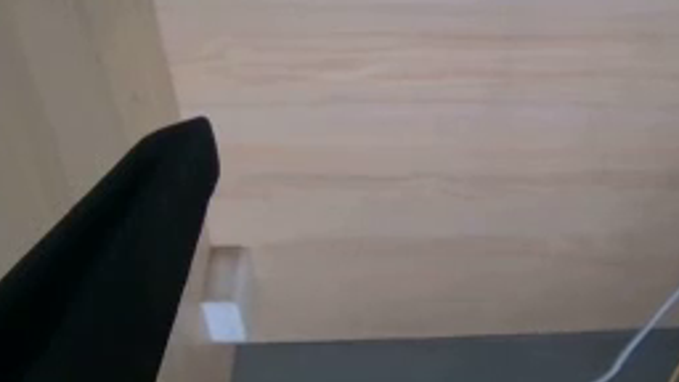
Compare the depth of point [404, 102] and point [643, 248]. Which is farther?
Point [643, 248] is further.
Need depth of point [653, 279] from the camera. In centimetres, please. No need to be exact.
It's 120 cm away.
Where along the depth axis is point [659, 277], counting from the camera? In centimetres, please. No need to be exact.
120 cm from the camera.
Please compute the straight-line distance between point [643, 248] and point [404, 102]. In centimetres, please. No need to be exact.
The distance is about 42 cm.
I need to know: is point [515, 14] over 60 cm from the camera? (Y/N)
Y.
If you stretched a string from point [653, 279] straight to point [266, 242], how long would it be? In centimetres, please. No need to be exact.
That's roughly 55 cm.
